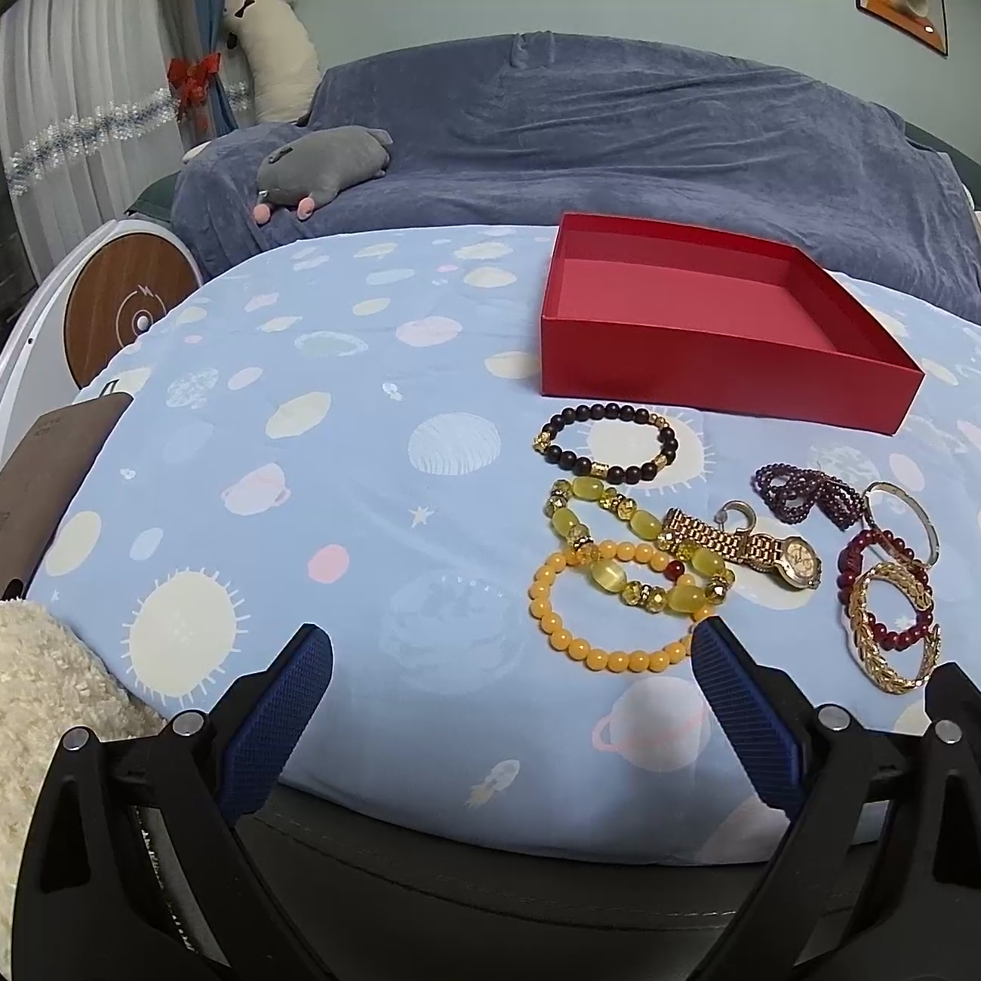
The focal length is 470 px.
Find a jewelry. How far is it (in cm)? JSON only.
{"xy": [580, 465], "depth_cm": 20.9}
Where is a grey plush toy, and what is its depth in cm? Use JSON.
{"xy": [303, 175], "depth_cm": 86.4}
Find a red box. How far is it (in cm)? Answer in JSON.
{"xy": [651, 312], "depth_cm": 32.5}
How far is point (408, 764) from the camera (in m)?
0.127
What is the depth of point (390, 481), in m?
0.212
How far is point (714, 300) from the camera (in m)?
0.346
